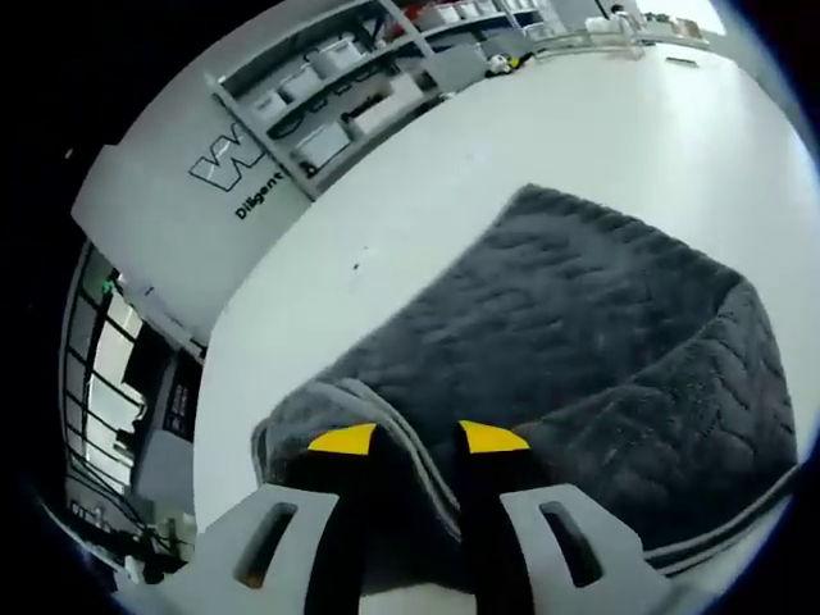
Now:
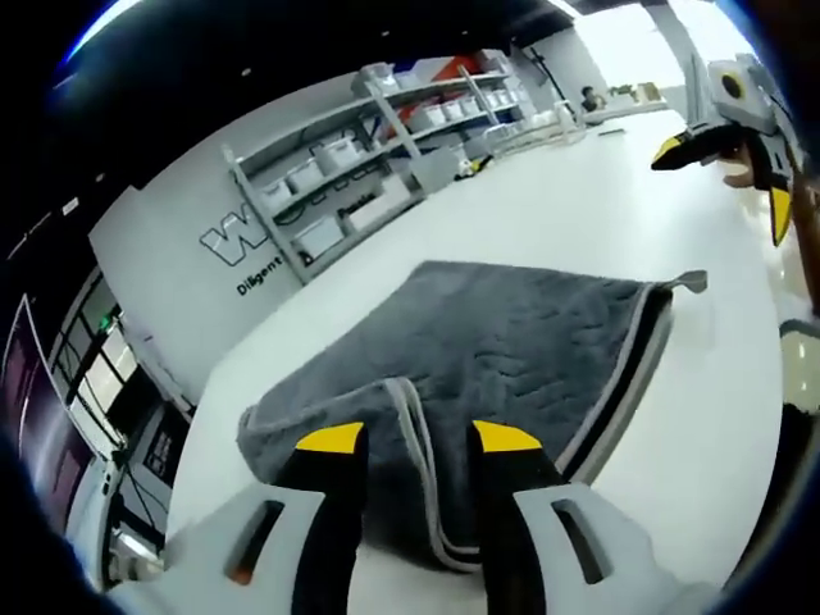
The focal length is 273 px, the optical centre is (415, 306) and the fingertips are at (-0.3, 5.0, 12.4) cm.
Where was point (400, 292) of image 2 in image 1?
[494, 237]
